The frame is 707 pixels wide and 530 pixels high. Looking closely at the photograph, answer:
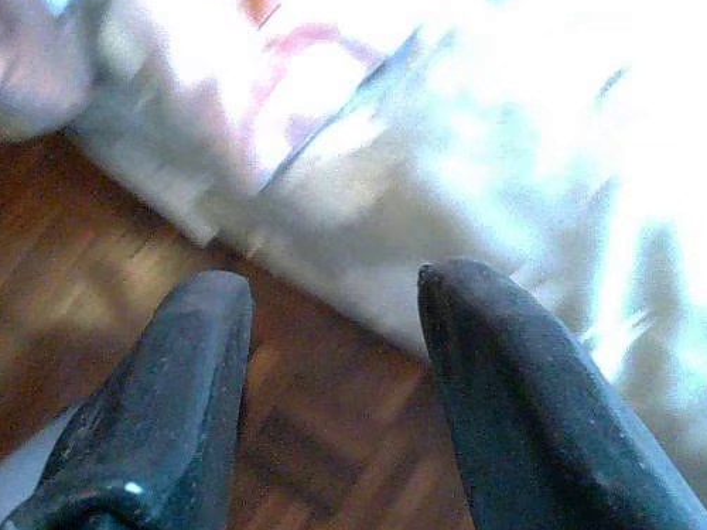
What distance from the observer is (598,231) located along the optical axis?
272 millimetres

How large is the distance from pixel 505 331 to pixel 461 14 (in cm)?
20.7

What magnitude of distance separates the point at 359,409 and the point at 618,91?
0.49m

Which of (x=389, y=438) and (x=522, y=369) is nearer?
(x=522, y=369)

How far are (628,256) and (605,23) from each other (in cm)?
10.6

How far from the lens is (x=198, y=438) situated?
5.9 cm

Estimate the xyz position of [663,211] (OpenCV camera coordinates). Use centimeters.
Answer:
(14.0, -2.4, 26.6)

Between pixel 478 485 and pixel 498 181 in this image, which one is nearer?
pixel 478 485

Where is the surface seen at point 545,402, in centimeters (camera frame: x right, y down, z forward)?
(2.1, 1.5, 6.4)

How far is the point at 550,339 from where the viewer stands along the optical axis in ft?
0.24

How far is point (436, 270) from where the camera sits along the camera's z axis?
9.9 cm

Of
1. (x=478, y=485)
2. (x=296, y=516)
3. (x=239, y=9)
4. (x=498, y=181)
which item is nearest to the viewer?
(x=478, y=485)

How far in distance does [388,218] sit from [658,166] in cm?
12.2

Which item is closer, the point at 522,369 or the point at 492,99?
the point at 522,369

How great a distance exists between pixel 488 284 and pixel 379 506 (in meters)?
0.64

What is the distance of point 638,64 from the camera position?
0.841 ft

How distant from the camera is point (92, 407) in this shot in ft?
0.20

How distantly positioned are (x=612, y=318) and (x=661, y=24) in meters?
0.14

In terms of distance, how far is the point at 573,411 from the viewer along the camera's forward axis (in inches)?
2.48

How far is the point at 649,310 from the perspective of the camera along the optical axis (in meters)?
0.29

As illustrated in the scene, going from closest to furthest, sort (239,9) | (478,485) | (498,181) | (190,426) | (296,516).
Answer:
(190,426)
(478,485)
(239,9)
(498,181)
(296,516)

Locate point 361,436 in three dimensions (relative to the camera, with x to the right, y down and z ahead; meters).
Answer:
(0.007, 0.199, 0.664)

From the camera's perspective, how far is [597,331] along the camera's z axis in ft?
0.95
